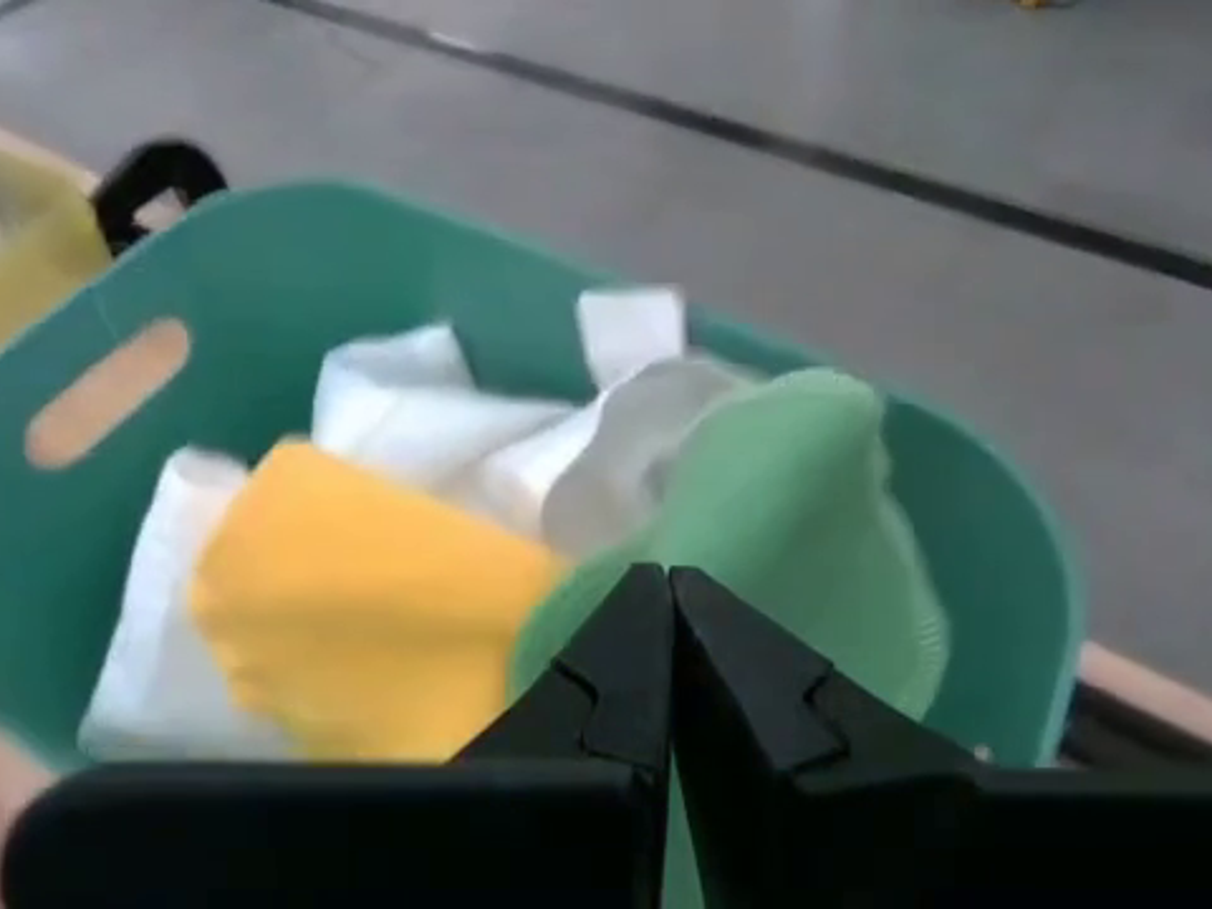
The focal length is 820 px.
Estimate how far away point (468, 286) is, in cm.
26.6
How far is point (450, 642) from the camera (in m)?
0.203
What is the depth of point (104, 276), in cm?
24.6
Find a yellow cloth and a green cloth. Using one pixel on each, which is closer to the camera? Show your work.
Yellow cloth: at (369, 594), depth ~ 20.0 cm
Green cloth: at (778, 516), depth ~ 11.0 cm
Compare the depths: 11.0 < 20.0
Closer: green cloth
